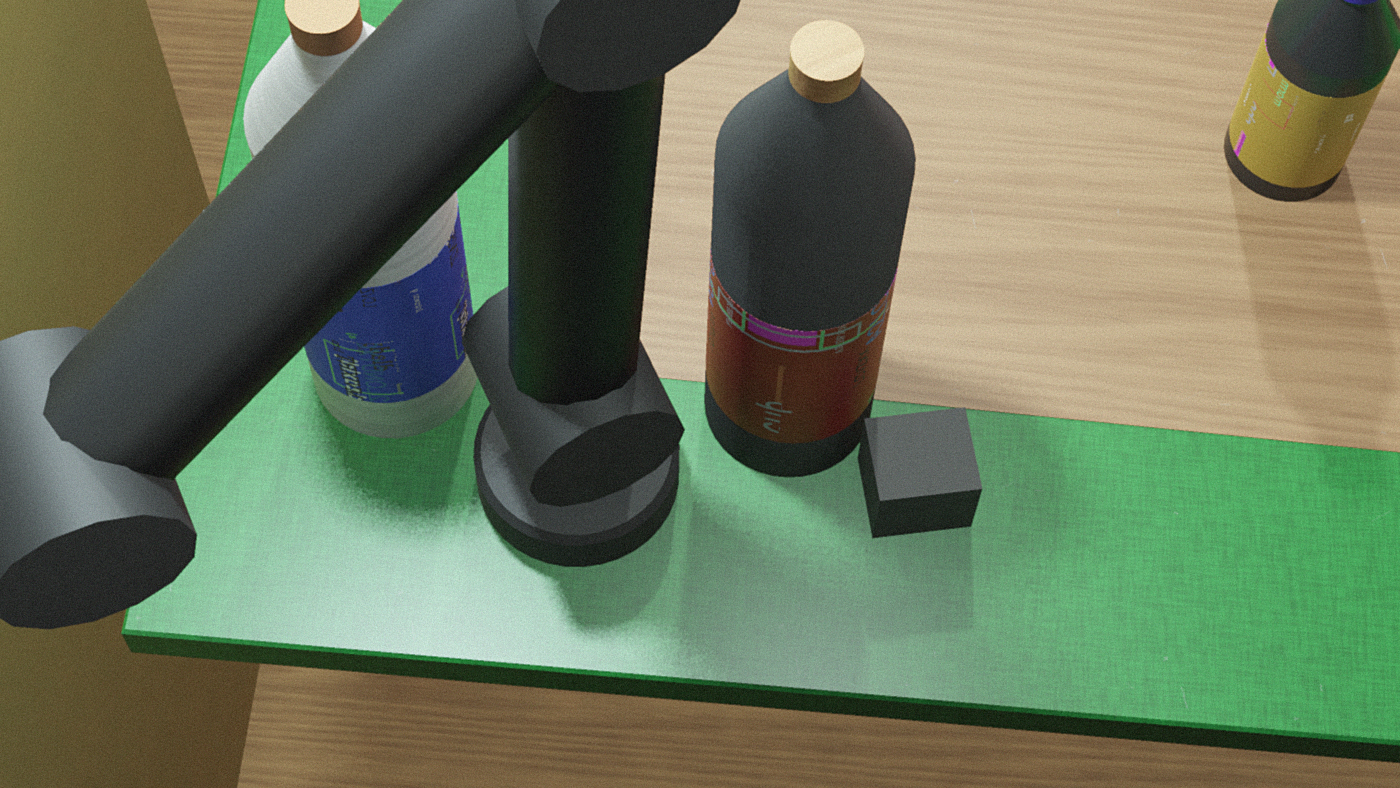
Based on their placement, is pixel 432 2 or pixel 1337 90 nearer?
pixel 432 2

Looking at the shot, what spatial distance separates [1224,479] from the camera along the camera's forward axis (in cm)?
120.4

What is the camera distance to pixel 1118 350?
4.062 ft

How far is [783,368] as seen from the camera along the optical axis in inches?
43.14

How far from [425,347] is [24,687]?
456 mm

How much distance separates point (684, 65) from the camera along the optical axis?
4.326 ft

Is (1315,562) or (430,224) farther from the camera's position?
(1315,562)

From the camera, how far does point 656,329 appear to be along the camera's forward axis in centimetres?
123.9

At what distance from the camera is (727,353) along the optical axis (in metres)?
1.116

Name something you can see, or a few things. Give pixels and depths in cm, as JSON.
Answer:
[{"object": "bottle", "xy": [804, 257], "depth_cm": 100.5}]

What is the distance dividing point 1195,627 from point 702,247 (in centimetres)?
33.1

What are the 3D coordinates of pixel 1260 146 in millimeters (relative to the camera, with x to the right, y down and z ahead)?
(302, -133, 1253)

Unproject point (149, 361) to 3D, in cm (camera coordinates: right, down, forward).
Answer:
(-19.9, -1.2, 84.1)

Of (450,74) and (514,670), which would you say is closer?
(450,74)

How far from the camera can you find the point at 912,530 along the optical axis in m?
1.183

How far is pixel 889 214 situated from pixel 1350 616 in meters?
0.354

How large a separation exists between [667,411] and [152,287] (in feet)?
0.981

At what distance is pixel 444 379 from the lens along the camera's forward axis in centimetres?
117.5
